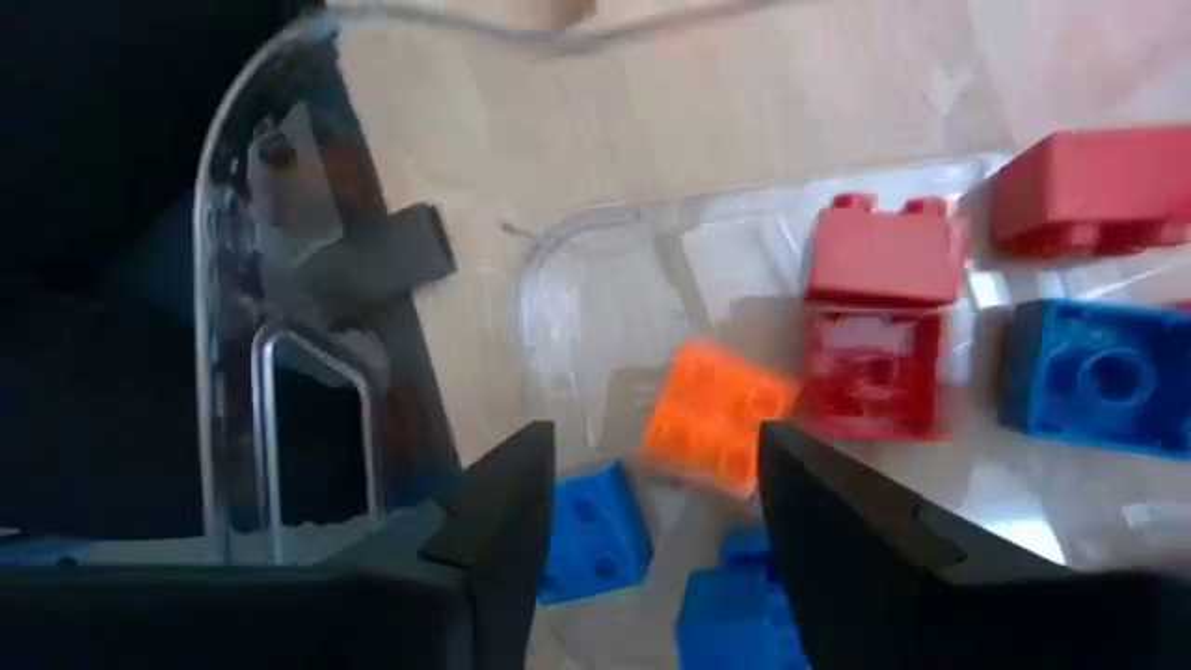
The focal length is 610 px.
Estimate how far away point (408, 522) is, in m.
0.07
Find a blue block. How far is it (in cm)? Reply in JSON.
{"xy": [1098, 365], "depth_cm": 13.7}
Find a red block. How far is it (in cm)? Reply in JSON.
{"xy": [890, 254], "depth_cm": 13.5}
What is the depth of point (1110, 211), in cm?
12.6
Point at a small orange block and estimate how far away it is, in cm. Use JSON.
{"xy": [726, 397], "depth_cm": 15.6}
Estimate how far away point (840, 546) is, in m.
0.07
